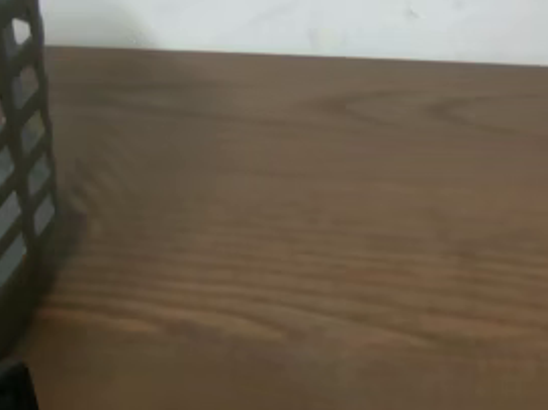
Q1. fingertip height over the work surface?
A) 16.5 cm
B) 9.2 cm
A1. A

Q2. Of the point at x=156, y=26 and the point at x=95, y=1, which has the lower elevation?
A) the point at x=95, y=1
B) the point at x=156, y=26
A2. B

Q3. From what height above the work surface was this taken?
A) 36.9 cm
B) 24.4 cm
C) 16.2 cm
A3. B

